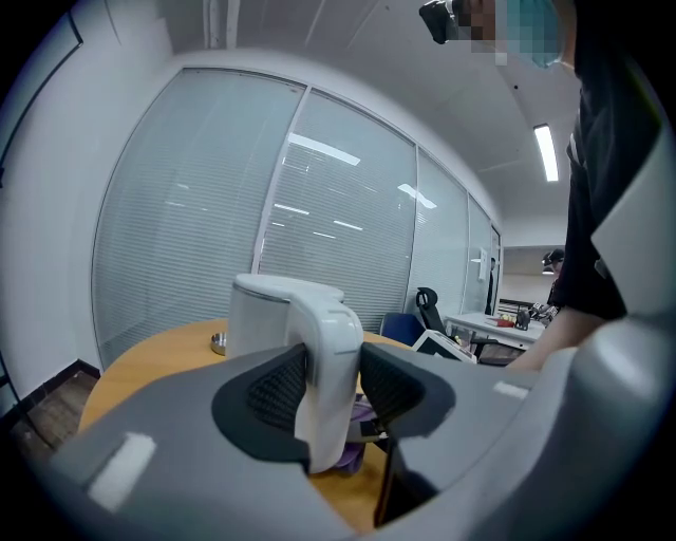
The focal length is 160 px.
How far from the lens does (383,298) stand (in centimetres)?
112.6

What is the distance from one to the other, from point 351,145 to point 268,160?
1.962 ft

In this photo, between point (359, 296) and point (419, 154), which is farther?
point (419, 154)

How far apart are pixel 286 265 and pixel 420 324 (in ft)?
3.726

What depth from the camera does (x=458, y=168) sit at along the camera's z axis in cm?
163.2

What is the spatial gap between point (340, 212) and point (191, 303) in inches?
39.08

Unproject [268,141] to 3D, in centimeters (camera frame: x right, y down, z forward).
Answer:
(-41.7, -77.6, 76.6)

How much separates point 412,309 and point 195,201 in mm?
1658

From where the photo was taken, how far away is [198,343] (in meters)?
0.365

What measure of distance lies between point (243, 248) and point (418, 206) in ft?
4.496

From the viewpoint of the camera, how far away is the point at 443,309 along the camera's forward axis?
1.458 meters

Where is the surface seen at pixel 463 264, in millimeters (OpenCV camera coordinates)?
(1496, -53, 1616)

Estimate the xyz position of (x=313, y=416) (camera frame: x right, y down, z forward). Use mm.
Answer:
(-19, 115, 96)

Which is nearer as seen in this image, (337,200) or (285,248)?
(285,248)

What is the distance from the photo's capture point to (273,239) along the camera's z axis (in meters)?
0.816

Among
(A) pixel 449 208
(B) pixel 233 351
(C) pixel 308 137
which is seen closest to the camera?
(B) pixel 233 351

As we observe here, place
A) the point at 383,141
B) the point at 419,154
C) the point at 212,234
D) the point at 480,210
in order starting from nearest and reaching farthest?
the point at 212,234 → the point at 383,141 → the point at 419,154 → the point at 480,210

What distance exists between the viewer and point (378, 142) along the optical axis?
107.7 centimetres

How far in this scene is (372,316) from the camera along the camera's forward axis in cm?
108.9

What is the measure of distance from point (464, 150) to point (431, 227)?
6.170 feet

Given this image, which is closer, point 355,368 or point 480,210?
point 355,368

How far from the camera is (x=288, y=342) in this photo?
0.131 m

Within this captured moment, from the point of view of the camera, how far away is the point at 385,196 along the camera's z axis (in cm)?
110.4
